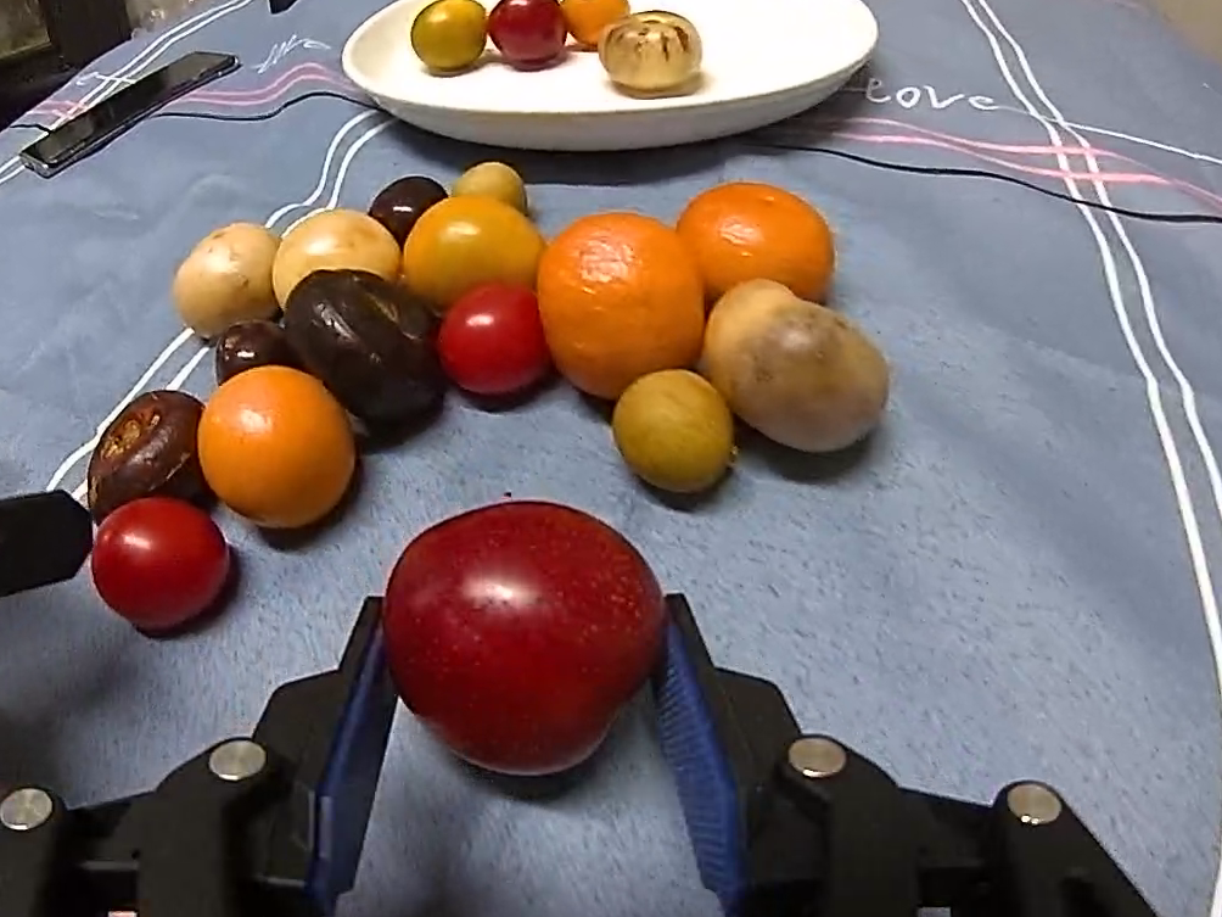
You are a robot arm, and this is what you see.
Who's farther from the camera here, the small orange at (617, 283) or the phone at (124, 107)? phone
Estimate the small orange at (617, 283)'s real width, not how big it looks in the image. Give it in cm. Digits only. 3.8
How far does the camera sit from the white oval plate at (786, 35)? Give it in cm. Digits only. 32.4
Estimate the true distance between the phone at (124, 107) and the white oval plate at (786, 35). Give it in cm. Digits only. 41.2
